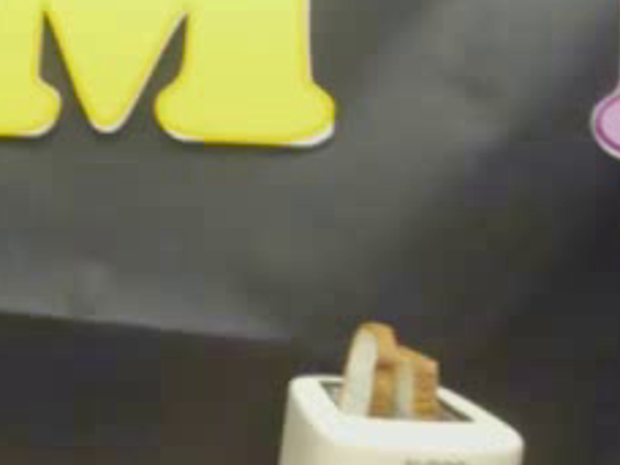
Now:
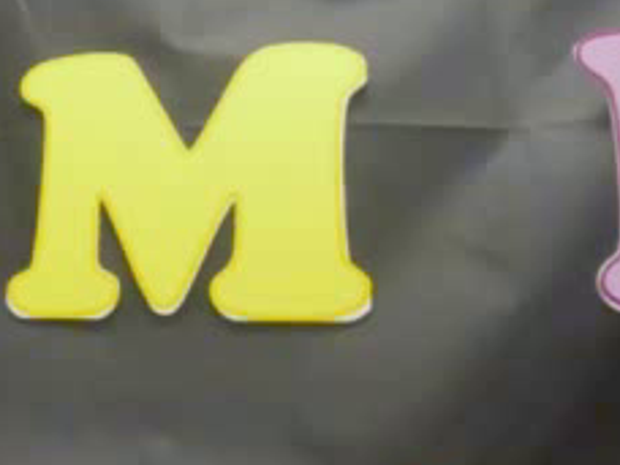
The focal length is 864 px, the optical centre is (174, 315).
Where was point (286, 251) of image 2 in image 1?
[241, 67]
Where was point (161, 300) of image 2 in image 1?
[104, 117]
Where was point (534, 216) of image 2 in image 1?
[523, 45]
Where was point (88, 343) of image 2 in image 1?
[25, 164]
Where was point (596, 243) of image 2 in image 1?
[594, 79]
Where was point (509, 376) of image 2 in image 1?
[485, 219]
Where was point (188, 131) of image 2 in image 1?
out of view
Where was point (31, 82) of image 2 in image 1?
out of view
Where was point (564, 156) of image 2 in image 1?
out of view
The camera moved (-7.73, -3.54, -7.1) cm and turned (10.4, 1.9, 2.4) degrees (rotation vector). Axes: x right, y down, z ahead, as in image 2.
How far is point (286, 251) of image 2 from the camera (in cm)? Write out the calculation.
Same point in image 1: (241, 67)
Lens distortion: too large to triangulate
Depth by eye ≈ 78.5 cm
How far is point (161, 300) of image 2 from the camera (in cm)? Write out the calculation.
Same point in image 1: (104, 117)
Lens distortion: too large to triangulate
Depth by eye ≈ 80.2 cm
